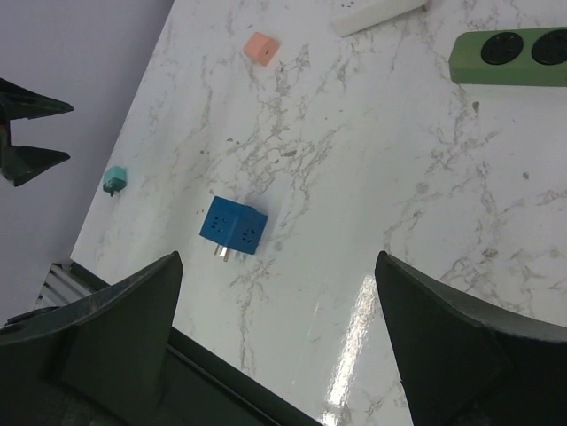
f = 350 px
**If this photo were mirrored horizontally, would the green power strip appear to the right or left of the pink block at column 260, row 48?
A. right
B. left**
B

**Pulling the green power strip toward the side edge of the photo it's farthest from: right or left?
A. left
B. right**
A

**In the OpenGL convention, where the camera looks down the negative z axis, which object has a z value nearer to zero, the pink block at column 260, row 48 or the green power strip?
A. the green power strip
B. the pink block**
A

